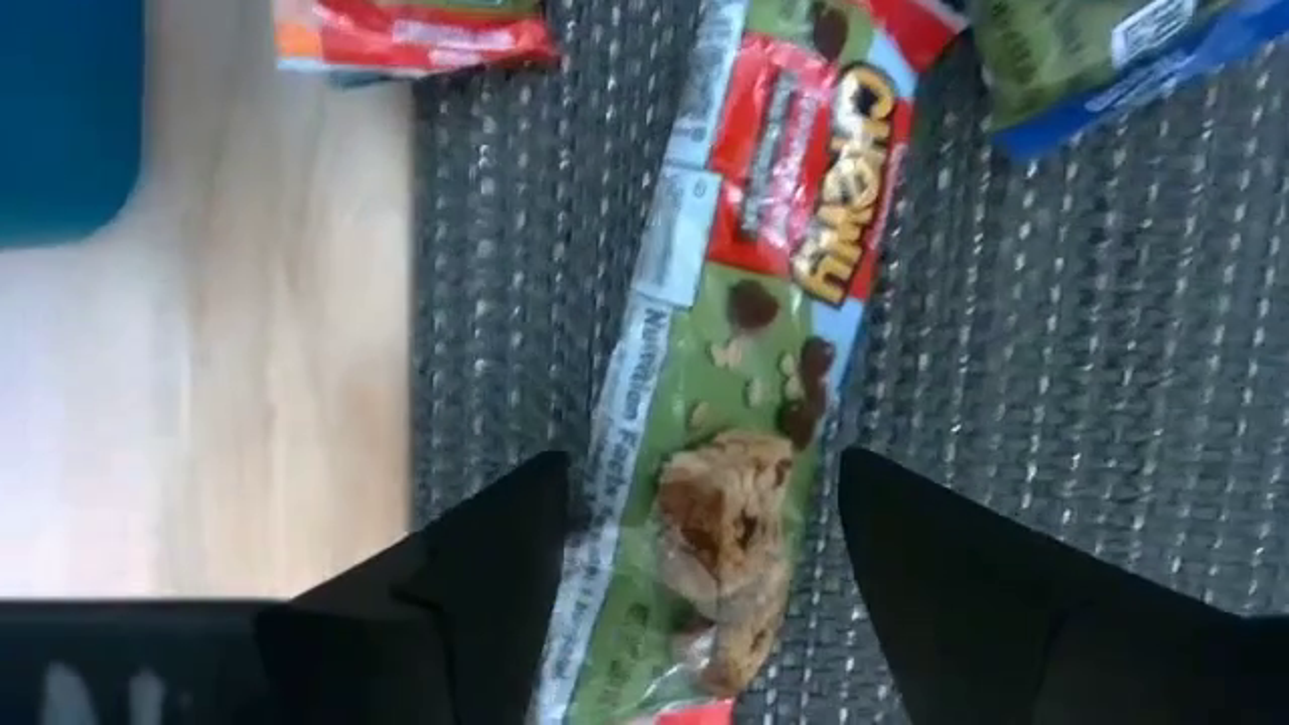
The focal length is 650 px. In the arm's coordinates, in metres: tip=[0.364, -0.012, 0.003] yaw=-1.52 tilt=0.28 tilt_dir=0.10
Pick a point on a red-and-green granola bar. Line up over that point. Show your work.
Red-and-green granola bar: pixel (750, 383)
Going straight down, the gripper lands at: (709, 482)
Gap right in the picture: about 0.006 m
Gap up in the picture: about 0.018 m
Picture right, in the arm's axes = (cos(yaw), sin(yaw)) = (cos(-1.52), sin(-1.52)) = (0.051, -0.999)
Picture up, in the arm's axes = (-sin(yaw), cos(yaw)) = (0.999, 0.051)
Move = gap right * picture right + gap up * picture up = 0.006 * (0.051, -0.999) + 0.018 * (0.999, 0.051) = (0.018, -0.005) m
New position = tip + move = (0.364, -0.012) + (0.018, -0.005) = (0.382, -0.017) m
Distance to move = sqrt(0.018^2 + (-0.005)^2) = 0.019 m
Lined up to begin with (within 0.02 m)? 0.019 < 0.02, so yes
